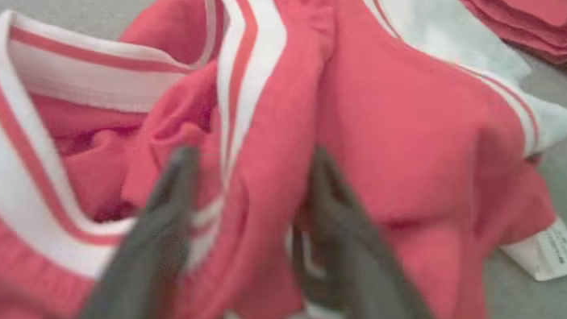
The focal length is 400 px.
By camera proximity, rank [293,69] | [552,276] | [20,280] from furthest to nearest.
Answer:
[552,276]
[293,69]
[20,280]

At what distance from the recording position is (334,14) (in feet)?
0.40

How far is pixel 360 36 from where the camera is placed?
0.13 m

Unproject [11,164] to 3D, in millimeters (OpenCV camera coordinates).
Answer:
(-61, 1, 84)

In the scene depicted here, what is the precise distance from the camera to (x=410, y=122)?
0.359ft

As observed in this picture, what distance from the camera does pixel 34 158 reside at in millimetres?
87

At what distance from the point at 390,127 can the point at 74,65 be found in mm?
94

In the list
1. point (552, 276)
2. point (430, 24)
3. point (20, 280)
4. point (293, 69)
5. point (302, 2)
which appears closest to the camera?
point (20, 280)

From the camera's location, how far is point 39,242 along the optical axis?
0.274 ft

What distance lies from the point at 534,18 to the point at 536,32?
1.2cm

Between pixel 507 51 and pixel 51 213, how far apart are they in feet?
0.75

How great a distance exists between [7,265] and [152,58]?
7.5 centimetres

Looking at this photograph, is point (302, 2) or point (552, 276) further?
point (552, 276)

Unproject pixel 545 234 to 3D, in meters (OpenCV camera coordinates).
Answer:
(0.108, 0.031, 0.172)

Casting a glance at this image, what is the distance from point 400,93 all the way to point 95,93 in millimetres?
92

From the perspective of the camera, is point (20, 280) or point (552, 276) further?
point (552, 276)

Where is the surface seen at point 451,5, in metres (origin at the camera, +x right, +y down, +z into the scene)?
(0.082, -0.076, 0.193)

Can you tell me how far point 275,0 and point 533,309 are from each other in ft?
0.46

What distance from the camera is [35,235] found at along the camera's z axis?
0.08 meters

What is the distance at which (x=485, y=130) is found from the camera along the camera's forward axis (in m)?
0.11

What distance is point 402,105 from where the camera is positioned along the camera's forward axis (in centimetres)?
11.3

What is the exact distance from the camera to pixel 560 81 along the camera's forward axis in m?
0.31
